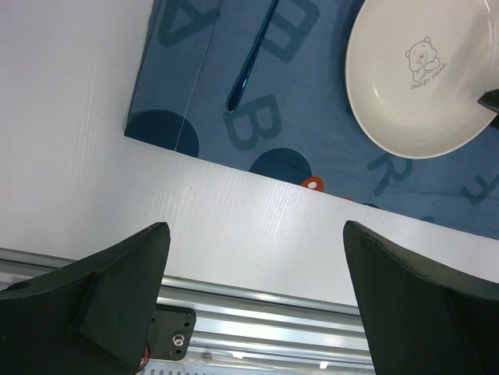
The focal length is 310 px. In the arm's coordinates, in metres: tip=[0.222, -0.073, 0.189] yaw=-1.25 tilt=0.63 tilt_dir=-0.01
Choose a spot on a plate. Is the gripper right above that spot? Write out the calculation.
Plate: at (423, 56)
Where the gripper would land: (218, 160)
Gap right in the image ≈ 0.218 m
Gap up in the image ≈ 0.102 m
Image right, in the arm's axes = (cos(yaw), sin(yaw)) = (cos(-1.25), sin(-1.25)) = (0.315, -0.949)
Image up, in the arm's axes = (-sin(yaw), cos(yaw)) = (0.949, 0.315)
Move = gap right · image right + gap up · image up = 0.218 · (0.315, -0.949) + 0.102 · (0.949, 0.315) = (0.165, -0.175) m
Target = tip + move = (0.222, -0.073) + (0.165, -0.175) = (0.387, -0.248) m
Distance to move = √(0.165² + (-0.175)²) = 0.241 m
Lined up (within 0.02 m)? 0.241 ≥ 0.02, so no
